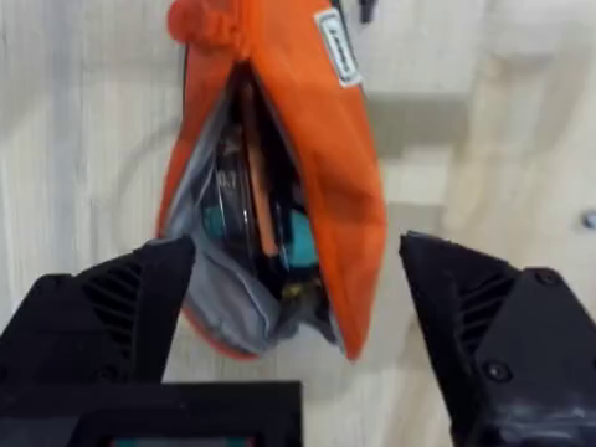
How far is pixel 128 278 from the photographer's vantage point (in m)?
0.155

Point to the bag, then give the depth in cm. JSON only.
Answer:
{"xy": [263, 186], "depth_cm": 26.1}

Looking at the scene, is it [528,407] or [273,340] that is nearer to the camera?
[528,407]

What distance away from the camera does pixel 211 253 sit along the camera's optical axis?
0.251 meters

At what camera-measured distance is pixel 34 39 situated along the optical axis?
0.849 ft

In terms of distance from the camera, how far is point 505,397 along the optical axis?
10.4 cm

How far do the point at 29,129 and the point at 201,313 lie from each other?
162mm

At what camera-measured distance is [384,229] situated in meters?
0.235

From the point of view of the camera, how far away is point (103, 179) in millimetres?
288

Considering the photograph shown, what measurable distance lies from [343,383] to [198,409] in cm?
27.0

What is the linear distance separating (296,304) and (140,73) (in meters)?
0.171

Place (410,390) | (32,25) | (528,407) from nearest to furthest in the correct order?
1. (528,407)
2. (32,25)
3. (410,390)

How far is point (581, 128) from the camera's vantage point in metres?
0.283

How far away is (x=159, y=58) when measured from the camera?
0.865 ft

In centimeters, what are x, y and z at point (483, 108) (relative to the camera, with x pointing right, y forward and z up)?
(11.3, 27.7, 7.0)

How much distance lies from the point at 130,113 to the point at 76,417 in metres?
0.215

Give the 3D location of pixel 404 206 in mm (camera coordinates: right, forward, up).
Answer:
(70, 299, 11)

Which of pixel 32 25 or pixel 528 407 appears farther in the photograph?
pixel 32 25
